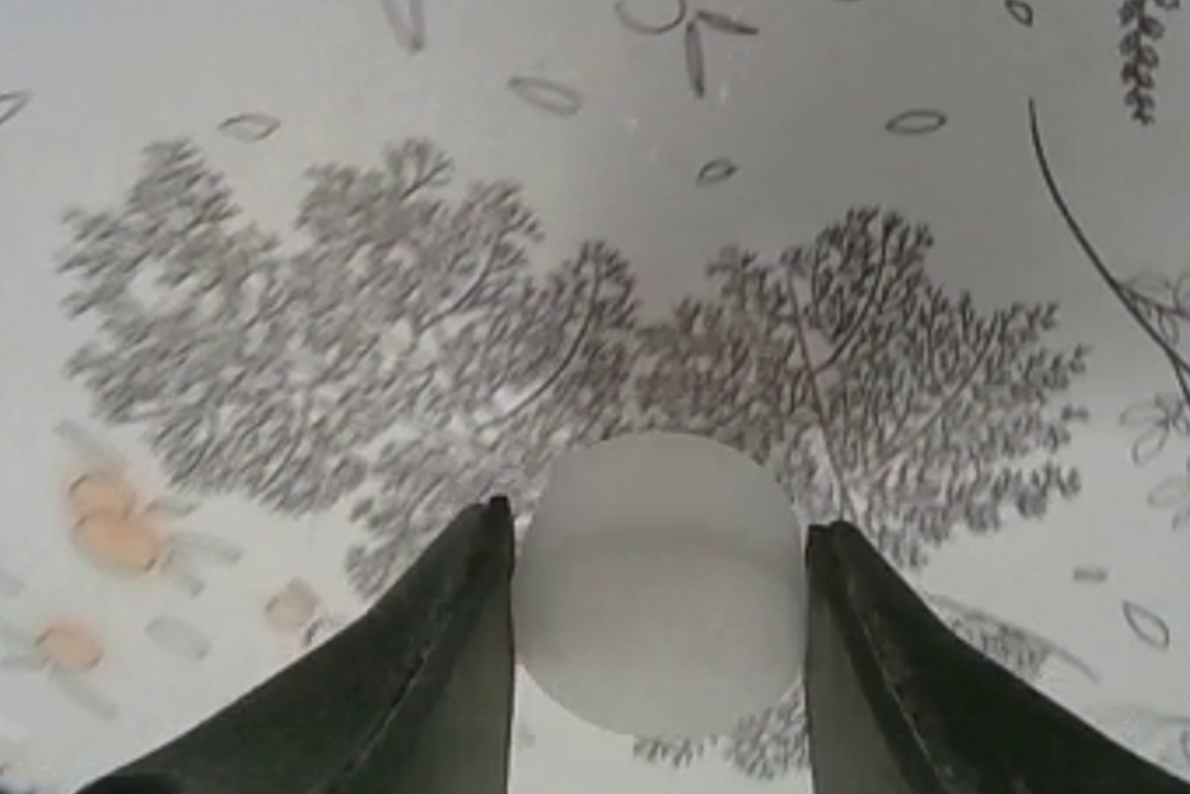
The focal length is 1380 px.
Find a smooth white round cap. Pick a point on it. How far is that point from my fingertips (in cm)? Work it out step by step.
Where the fingertips would meet: pixel (666, 542), depth ~ 14.9 cm
Smooth white round cap: pixel (656, 578), depth ~ 14.1 cm
Forward = object depth - fingertip depth = 14.1 - 14.9 = -0.8 cm
Right of the fingertips ~ -0.1 cm
Down from the fingertips ~ 0.3 cm
Distance = sqrt(forward**2 + right**2 + down**2) = sqrt((-0.8)**2 + (-0.1)**2 + 0.3**2) = 0.9 cm
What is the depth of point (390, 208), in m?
0.15
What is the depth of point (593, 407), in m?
0.16
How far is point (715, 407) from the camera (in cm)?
16.3
